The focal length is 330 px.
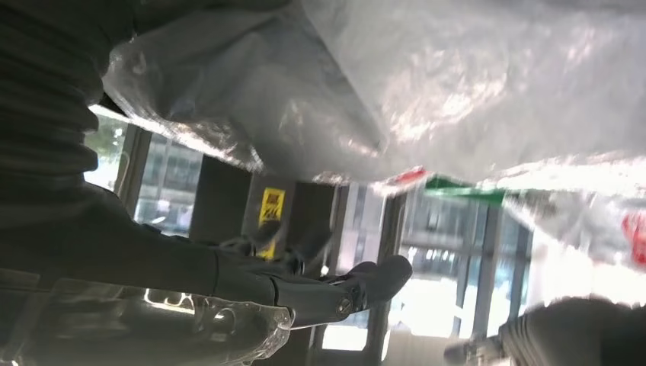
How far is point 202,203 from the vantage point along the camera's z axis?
28.8 cm

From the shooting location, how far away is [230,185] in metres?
0.29

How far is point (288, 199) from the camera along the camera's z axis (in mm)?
303

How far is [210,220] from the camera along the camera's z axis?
0.29 metres

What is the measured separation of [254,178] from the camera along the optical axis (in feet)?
0.97
